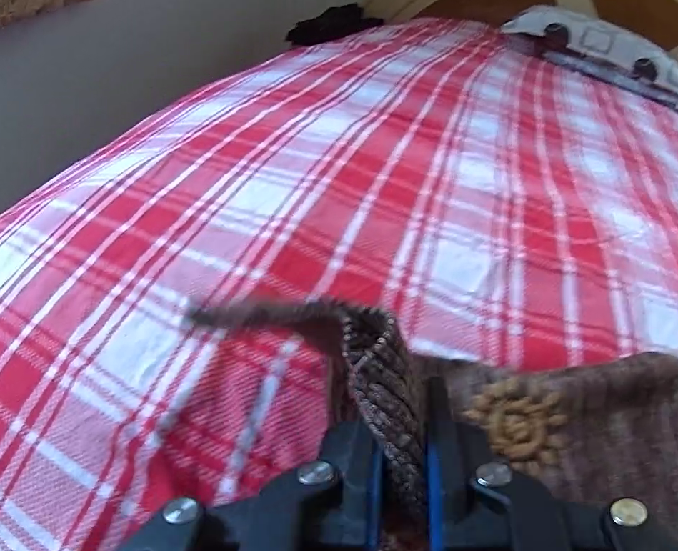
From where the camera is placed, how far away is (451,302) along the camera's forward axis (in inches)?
10.82

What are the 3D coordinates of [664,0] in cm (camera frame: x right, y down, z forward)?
(104.4, -94.9, 93.7)

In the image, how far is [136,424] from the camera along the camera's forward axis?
0.618ft

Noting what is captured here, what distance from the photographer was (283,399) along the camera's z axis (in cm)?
21.3

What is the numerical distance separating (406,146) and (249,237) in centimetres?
22.5

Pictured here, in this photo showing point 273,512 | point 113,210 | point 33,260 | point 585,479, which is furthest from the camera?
point 113,210

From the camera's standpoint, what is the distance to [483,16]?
1.285 meters

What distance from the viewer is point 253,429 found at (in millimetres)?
198

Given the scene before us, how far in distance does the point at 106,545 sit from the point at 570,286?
1.080ft

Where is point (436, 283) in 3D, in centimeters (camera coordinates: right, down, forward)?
(6.5, 0.5, 28.6)

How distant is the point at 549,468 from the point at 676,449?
0.284 feet

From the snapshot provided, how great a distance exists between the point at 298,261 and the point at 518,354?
0.152 meters

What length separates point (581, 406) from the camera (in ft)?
0.663

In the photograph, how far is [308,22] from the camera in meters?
1.332

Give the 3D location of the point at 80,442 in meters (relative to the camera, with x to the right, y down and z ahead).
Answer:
(-0.130, 0.080, 0.176)

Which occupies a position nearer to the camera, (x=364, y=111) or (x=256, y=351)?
(x=256, y=351)

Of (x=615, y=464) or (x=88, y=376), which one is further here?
(x=88, y=376)

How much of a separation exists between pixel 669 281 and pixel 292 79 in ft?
1.847

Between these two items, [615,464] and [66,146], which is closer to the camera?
[615,464]

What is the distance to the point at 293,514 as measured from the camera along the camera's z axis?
6.5 cm

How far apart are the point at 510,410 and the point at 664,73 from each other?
1.227 m

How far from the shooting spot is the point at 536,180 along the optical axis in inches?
16.79

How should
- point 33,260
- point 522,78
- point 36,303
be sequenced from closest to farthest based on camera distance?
point 36,303
point 33,260
point 522,78
